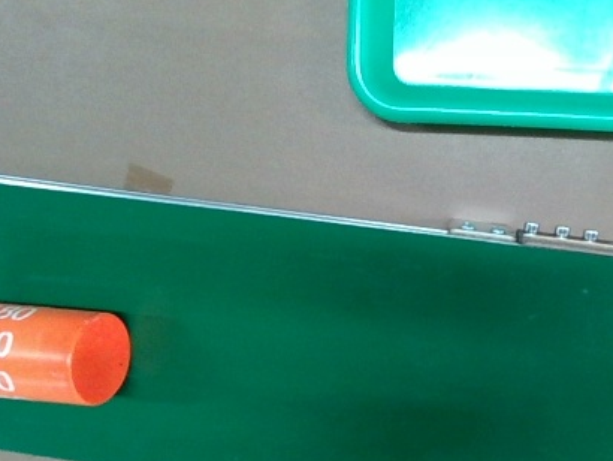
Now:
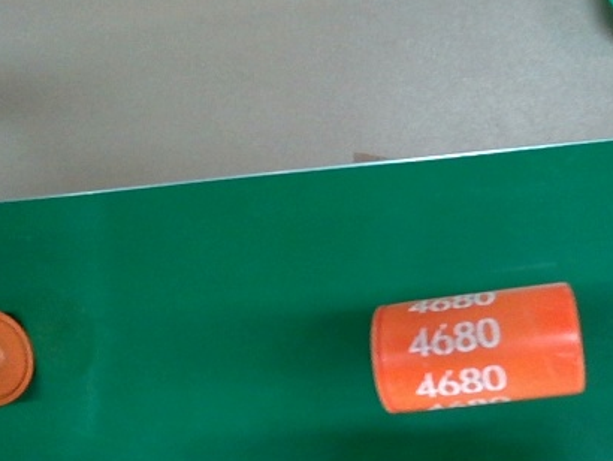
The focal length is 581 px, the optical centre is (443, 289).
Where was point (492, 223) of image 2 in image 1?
[183, 264]
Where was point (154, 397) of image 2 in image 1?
out of view
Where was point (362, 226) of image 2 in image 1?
[74, 242]
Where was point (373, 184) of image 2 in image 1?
[86, 209]
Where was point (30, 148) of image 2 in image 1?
out of view
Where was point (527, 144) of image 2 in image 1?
[279, 188]
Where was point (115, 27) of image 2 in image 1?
out of view
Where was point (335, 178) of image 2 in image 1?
[55, 196]
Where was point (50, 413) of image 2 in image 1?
out of view
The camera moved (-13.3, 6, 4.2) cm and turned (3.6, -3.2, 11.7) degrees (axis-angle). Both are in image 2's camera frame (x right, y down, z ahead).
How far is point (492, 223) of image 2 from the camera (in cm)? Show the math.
Match in image 1: (183, 264)
Lens distortion: small
Without the rotation = (183, 264) rotated by (-3.6, 3.2, -11.7) degrees = (224, 349)
Disparity in x = 224 − 492 = -268 px
Pixels from centre = 224 − 443 = -219 px
Depth = (focal length × move right − pixels from centre × move ahead) ÷ disparity = (581 × (-13.3) − (-219) × 4.2) ÷ (-268) = (-7727.3 − (-919.8)) ÷ (-268) = -6807.5 ÷ (-268) = 25.4 cm
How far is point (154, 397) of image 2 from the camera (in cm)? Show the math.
Match in image 1: out of view, so can't triangulate
Depth ≈ 27.9 cm
